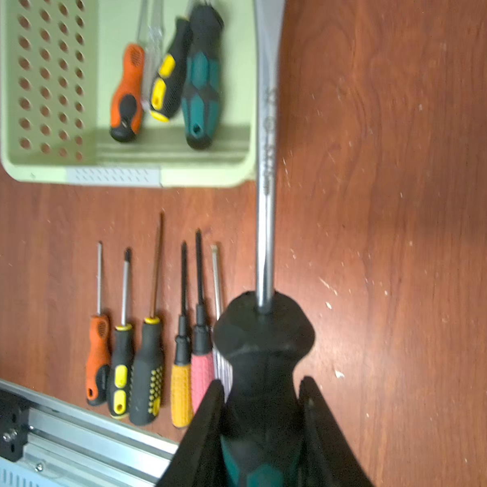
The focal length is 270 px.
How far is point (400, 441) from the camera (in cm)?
22.4
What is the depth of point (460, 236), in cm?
20.7
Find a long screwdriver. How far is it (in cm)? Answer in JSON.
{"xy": [148, 359], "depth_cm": 25.9}
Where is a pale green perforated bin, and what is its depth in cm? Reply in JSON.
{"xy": [62, 39], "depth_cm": 25.1}
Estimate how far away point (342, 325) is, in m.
0.230
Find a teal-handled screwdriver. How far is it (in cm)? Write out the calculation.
Position in the image: (200, 104)
Edges: (187, 74), (220, 75)
Apparent size = √((220 − 187)² + (75 − 74)²) = 33 px
Actual size ≈ 2.8 cm
Depth = focal length × actual size ÷ apparent size = 270 × 2.8 ÷ 33 = 22.9 cm
